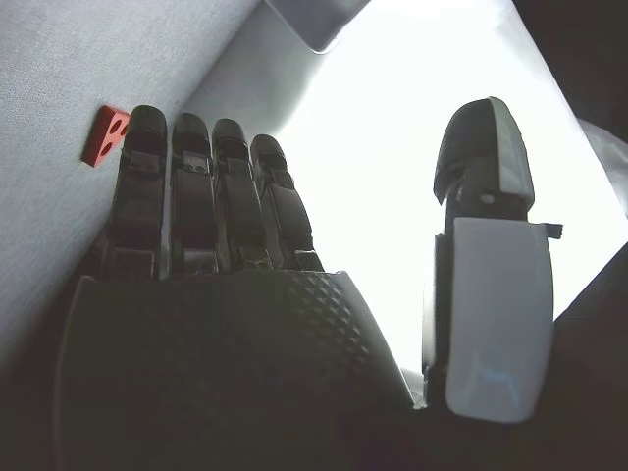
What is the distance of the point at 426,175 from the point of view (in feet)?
1.741

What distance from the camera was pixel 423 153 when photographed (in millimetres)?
517
